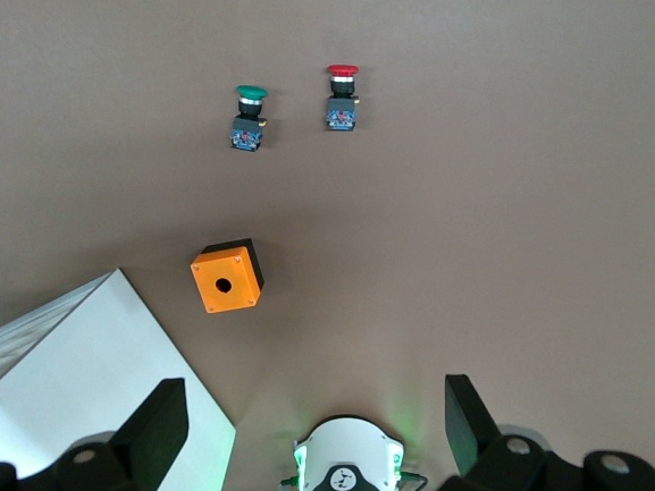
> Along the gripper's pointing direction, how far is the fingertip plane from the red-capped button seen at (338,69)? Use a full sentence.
In the pointing direction, the distance still to close between the jaws and the red-capped button seen at (338,69) is 39.6 centimeters.
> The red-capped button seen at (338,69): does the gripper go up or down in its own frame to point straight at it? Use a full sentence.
In gripper coordinates, pointing straight at the red-capped button seen at (338,69) requires the gripper to move up.
